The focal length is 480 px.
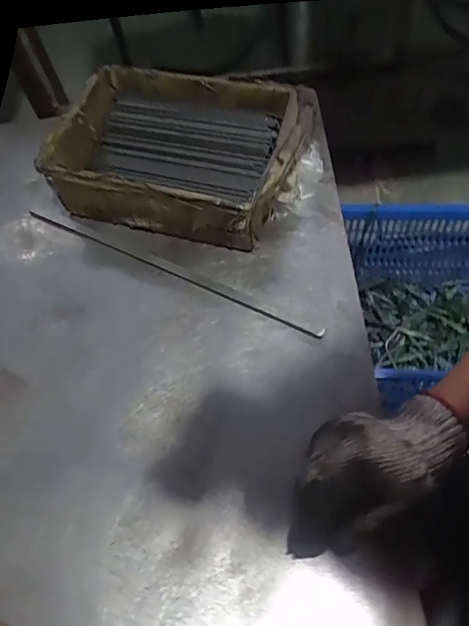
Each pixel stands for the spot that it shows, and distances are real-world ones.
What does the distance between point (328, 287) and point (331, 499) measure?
0.22 metres

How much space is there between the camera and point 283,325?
45.4 cm

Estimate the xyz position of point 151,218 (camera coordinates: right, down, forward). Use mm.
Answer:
(-87, -99, 505)

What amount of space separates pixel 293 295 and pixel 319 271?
0.04 m

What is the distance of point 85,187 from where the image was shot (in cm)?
49.8

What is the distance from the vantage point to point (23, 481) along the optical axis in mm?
401

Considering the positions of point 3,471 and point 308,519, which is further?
point 3,471

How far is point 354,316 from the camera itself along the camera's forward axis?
46.1 cm

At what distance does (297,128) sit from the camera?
486mm

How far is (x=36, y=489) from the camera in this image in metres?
0.40

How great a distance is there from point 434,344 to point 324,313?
2.454 ft

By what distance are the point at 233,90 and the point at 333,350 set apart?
0.33m

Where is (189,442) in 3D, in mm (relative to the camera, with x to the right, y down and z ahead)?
(-39, 111, 413)

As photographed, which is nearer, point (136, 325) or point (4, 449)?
point (4, 449)

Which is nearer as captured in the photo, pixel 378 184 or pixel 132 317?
pixel 132 317

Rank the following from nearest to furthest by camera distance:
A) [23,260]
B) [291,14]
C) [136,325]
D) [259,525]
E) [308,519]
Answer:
[308,519], [259,525], [136,325], [23,260], [291,14]

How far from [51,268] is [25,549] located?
0.28m

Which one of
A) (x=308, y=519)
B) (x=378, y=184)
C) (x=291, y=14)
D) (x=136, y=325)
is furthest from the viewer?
(x=291, y=14)

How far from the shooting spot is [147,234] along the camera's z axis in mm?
523

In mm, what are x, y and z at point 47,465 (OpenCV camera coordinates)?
(-159, 129, 408)

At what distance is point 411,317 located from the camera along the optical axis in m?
1.16

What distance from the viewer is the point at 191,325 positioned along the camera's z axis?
468mm

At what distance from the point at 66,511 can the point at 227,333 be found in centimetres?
20.4
